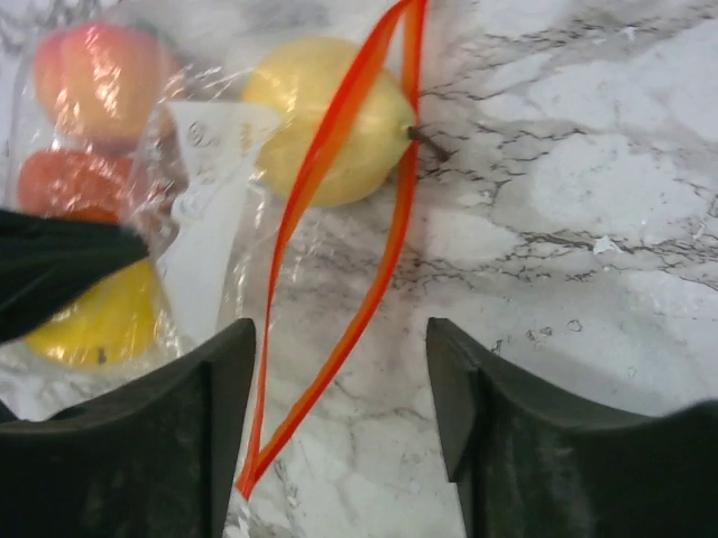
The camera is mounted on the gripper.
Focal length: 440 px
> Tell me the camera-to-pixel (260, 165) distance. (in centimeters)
Maybe 17.9 centimetres.
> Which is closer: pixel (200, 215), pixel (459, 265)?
Pixel (200, 215) is closest.
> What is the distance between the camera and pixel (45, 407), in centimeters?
36.8 centimetres or so.
